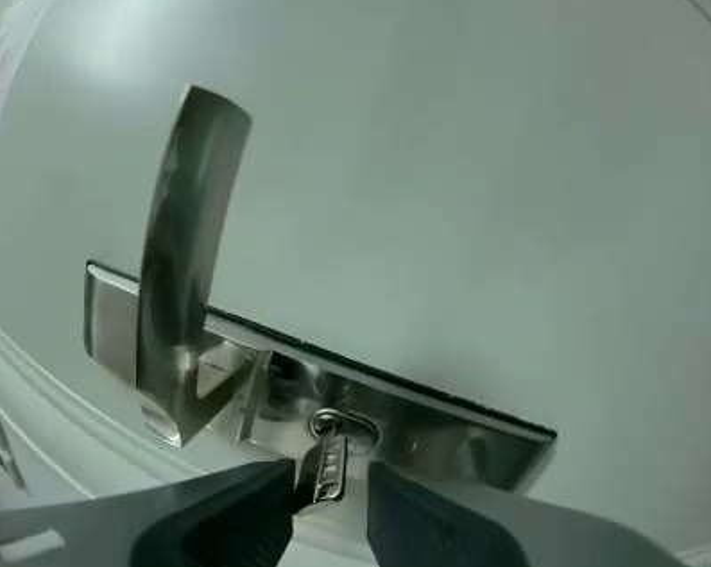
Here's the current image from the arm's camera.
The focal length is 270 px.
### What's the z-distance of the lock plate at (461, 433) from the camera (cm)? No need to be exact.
13 cm.

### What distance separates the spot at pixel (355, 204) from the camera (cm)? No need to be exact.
13 cm.

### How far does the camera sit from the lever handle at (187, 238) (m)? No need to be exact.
0.07 m.

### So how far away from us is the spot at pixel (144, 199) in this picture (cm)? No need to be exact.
14 cm.

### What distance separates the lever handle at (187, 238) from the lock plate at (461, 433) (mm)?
155 mm.

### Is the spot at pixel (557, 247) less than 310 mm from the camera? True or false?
True.

